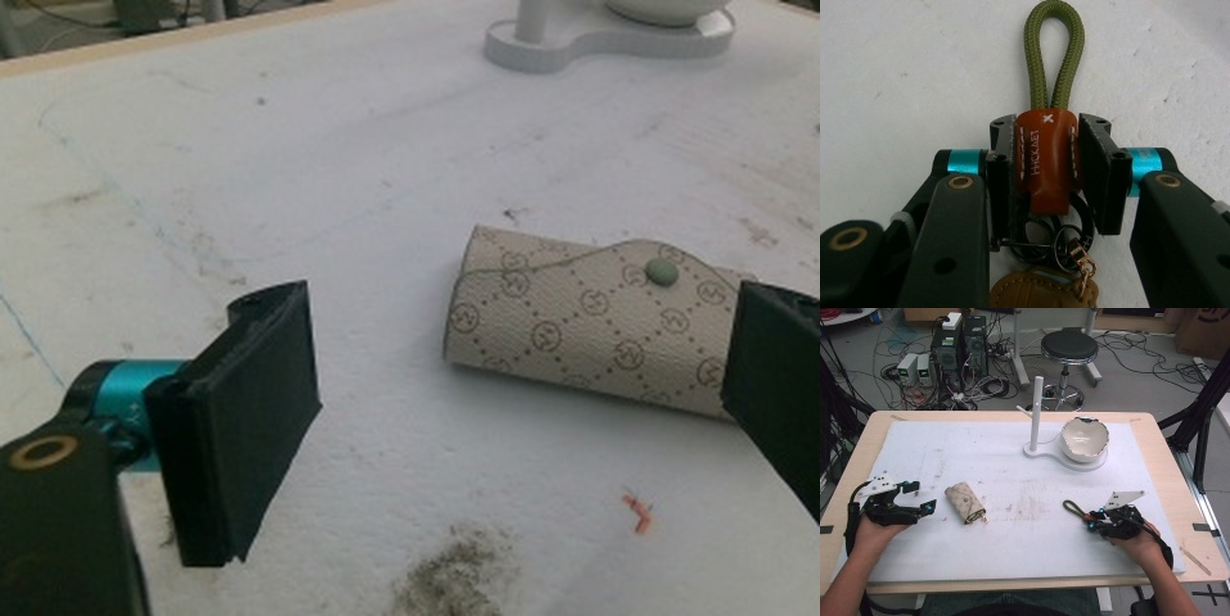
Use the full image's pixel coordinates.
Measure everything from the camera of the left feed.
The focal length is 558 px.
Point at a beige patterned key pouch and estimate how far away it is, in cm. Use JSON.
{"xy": [596, 325], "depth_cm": 16.5}
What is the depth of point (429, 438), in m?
0.164
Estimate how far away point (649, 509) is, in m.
0.155
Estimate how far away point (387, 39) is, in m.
0.384
